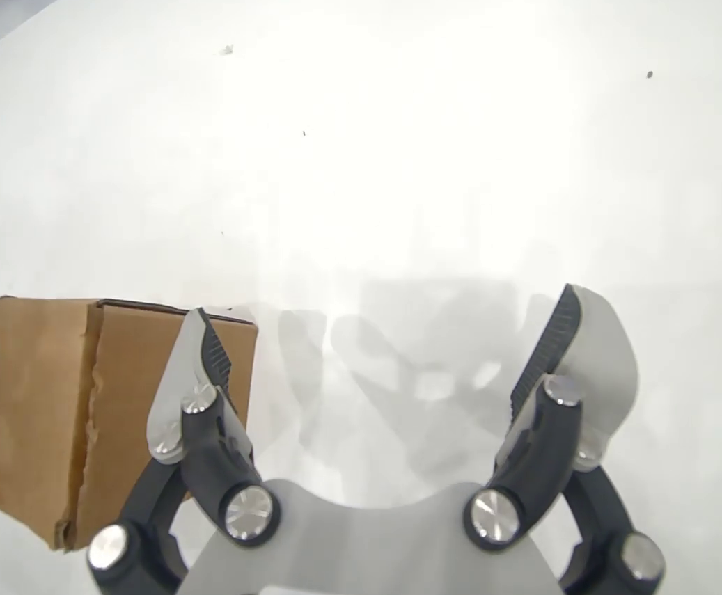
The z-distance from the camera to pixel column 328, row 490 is 154 mm.
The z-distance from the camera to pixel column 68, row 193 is 273 mm.
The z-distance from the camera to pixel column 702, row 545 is 104 mm.
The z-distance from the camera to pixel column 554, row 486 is 63 mm.
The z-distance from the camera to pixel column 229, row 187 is 206 mm.
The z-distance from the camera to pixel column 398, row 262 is 159 mm.
